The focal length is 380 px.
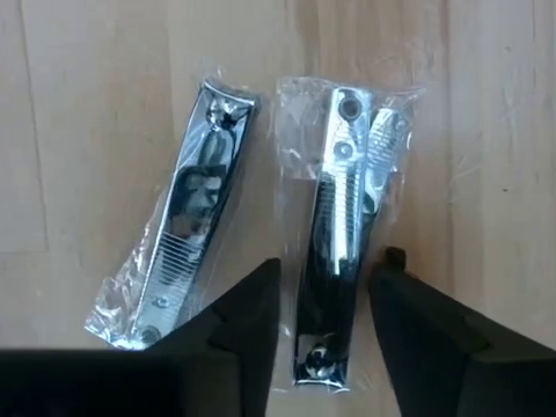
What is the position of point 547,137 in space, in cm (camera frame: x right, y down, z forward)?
(7.3, -1.9, 9.9)

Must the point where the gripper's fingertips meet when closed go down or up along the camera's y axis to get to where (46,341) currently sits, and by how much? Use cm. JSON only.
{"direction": "down", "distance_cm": 2.3}

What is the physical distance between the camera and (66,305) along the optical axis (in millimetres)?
119

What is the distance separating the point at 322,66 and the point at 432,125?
0.035 metres

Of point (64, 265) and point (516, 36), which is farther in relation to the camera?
point (64, 265)

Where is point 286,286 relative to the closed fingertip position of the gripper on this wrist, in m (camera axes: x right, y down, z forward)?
(-0.012, 0.004, 0.001)

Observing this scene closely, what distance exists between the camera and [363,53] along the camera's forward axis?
0.102 m

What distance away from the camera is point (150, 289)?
0.111 m

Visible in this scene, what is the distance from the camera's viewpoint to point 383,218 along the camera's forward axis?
0.105m

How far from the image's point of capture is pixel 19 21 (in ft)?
0.370

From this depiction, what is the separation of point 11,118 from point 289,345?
10.8 centimetres

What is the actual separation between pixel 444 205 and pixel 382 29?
5.1cm

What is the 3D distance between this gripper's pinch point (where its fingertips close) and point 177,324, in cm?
4.6

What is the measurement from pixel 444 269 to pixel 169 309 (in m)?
0.080

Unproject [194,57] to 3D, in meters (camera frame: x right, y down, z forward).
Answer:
(-0.024, -0.043, 0.108)

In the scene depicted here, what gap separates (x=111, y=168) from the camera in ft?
0.372

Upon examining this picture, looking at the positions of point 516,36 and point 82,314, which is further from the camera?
point 82,314

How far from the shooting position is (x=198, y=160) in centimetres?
10.4

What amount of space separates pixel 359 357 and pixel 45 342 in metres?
0.098

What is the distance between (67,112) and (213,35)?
1.95 inches

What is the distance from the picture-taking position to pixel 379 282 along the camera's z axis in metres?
0.094

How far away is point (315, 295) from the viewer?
0.103 metres

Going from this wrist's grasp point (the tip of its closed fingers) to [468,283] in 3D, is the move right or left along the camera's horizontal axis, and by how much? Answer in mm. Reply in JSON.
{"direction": "right", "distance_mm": 40}

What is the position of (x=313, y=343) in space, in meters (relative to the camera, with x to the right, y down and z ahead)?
(0.010, 0.038, 0.104)
